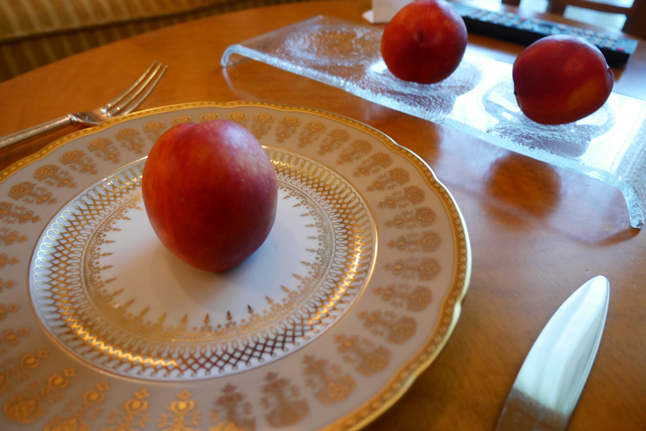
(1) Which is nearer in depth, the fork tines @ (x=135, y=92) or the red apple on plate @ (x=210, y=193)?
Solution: the red apple on plate
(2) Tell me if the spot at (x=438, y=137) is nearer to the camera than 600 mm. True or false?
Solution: true
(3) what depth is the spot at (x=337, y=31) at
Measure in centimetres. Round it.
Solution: 40 cm
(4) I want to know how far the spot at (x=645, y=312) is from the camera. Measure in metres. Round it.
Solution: 0.18 m
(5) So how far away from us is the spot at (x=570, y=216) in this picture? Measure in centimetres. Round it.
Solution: 22 cm
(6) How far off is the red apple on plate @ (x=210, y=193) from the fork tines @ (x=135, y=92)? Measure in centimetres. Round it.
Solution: 19 cm
